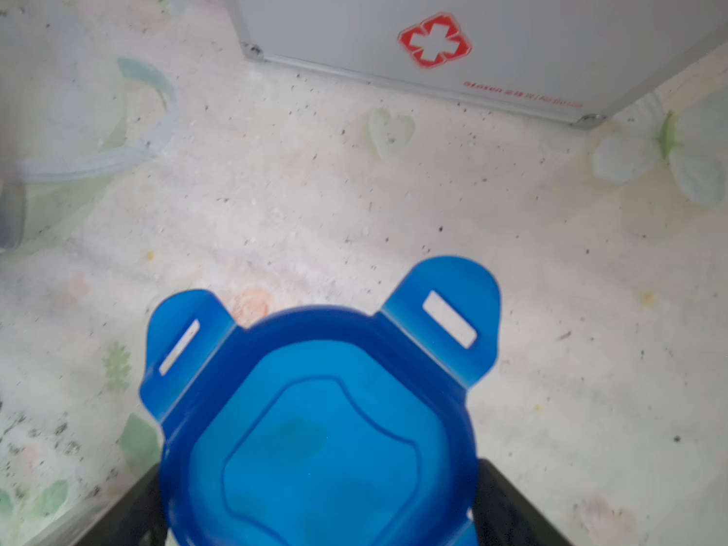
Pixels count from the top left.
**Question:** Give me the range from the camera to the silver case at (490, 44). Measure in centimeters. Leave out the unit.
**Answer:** 20.0

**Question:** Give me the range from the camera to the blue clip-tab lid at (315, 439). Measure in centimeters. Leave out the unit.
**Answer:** 8.2

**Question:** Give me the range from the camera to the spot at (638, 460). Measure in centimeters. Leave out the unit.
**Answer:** 25.5

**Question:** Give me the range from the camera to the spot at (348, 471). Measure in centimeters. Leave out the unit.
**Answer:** 8.4

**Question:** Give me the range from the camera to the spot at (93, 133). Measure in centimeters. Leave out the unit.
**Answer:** 23.2

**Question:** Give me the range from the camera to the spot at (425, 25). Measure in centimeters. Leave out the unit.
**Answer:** 19.3

